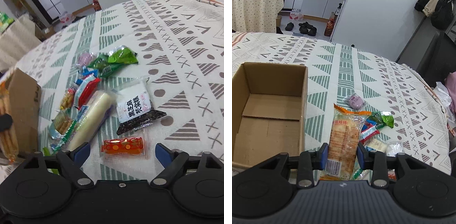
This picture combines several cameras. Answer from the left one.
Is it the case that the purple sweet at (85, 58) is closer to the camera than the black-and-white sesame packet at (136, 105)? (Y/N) N
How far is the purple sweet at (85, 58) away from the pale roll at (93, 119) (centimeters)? around 15.2 cm
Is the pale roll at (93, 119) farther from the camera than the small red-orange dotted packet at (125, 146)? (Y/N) Y
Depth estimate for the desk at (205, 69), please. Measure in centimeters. around 16.0 cm
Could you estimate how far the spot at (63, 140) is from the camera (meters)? around 0.165 m
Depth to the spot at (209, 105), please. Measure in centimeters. around 13.8 cm
